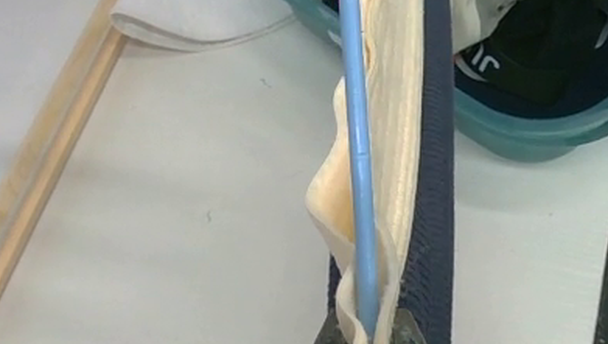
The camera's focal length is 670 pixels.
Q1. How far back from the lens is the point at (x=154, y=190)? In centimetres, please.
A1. 58.1

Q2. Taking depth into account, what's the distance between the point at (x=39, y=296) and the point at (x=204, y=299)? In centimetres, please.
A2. 13.8

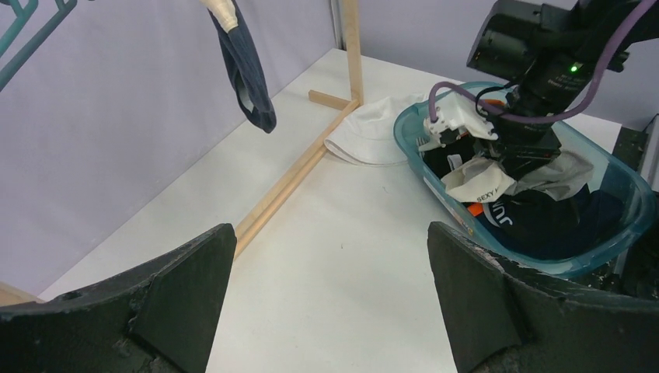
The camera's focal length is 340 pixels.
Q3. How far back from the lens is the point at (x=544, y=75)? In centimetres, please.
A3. 33.4

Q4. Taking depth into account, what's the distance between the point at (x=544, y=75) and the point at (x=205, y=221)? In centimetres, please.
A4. 56.6

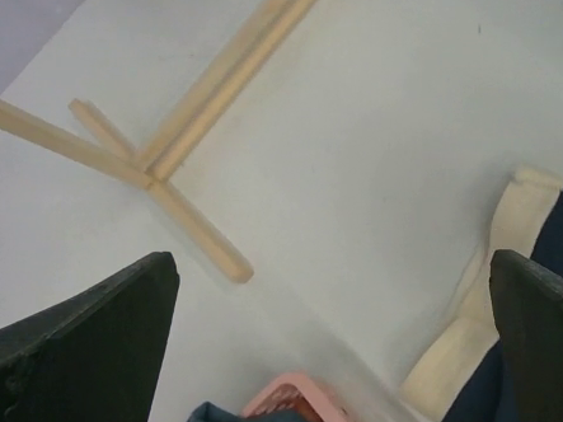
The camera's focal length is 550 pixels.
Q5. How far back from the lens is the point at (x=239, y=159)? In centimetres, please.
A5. 51.2

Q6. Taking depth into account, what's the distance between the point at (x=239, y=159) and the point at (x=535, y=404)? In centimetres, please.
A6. 42.1

